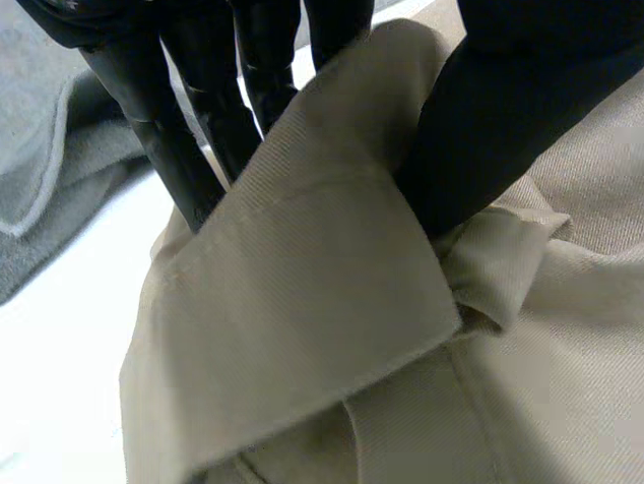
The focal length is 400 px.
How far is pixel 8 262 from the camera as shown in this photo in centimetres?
30.1

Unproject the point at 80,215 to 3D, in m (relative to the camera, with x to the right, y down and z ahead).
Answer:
(-0.212, -0.024, 0.348)

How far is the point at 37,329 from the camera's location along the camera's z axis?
0.881ft

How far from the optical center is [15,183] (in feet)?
1.04

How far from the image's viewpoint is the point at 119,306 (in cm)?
26.9

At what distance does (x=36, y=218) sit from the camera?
0.31m

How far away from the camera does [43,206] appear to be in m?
0.31

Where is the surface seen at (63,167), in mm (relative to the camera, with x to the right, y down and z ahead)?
(-216, -62, 330)

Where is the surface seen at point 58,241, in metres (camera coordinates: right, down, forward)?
(-0.217, 0.000, 0.326)

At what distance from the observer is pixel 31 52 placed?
56.0cm

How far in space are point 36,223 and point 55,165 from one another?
1.94 inches

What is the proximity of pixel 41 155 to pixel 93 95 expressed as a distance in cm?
6.7

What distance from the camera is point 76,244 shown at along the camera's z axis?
0.33 metres

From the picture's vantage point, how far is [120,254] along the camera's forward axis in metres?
0.31
